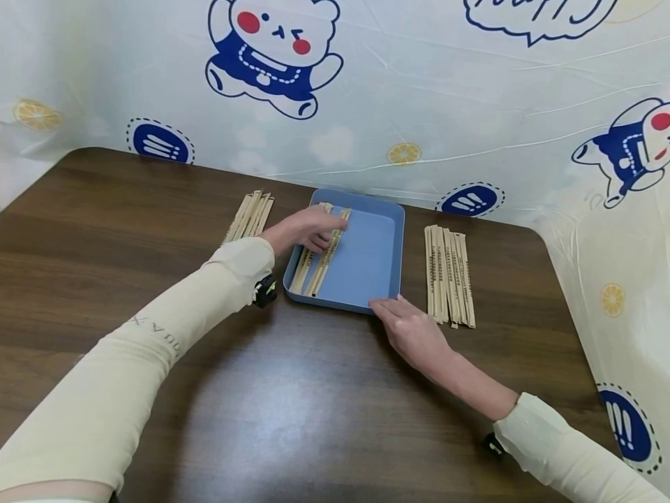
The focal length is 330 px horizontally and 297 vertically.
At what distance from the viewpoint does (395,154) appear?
0.60m

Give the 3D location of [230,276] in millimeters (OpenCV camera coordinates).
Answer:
(-109, 29, 360)

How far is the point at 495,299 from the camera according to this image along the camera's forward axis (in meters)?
0.58

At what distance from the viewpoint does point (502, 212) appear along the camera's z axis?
0.70 metres

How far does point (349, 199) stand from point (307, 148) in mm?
144

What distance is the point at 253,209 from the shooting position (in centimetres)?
64.4

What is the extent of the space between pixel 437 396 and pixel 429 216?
0.42m

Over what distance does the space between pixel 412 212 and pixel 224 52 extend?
18.56 inches

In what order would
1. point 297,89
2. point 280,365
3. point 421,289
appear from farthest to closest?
point 421,289 > point 297,89 > point 280,365

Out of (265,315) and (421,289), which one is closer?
(265,315)

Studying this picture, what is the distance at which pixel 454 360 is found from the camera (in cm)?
41.7

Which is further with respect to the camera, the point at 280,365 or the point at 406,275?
the point at 406,275

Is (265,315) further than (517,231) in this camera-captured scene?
No

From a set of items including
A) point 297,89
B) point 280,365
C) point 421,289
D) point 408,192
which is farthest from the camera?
point 408,192

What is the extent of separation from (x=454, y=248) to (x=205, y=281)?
48.1cm

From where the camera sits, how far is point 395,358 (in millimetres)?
498

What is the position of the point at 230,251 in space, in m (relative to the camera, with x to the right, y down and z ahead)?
(-0.116, 0.000, 0.379)

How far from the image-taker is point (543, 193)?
0.65 metres

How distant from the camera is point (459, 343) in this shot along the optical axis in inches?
20.60

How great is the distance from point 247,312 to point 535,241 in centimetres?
63.9

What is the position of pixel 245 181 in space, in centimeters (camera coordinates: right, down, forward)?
(-18.5, -16.2, 71.0)

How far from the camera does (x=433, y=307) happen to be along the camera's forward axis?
55.5cm

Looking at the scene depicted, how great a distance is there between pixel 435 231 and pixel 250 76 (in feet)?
1.46
